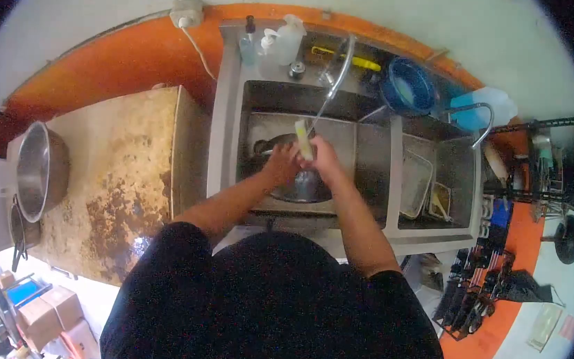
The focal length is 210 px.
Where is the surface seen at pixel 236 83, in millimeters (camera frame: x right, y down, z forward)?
(-145, -285, 572)

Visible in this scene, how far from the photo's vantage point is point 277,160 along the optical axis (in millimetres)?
564

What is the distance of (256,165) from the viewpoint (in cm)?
83.5

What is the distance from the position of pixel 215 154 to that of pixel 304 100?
1.164 ft

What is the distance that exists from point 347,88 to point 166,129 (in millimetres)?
599

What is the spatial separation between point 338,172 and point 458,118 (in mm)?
678

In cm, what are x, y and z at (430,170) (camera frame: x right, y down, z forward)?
(66.7, -5.9, 83.3)

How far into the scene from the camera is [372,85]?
63.1 centimetres

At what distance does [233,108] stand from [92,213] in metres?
0.566

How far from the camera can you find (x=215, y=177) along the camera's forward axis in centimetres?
56.0

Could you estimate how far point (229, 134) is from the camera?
0.576 m

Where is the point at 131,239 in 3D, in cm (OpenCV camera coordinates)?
(-46.9, 16.9, 49.7)

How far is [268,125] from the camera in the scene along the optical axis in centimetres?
83.1

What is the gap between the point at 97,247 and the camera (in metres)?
0.467

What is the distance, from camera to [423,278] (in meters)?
0.992

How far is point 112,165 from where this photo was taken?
1.605 ft
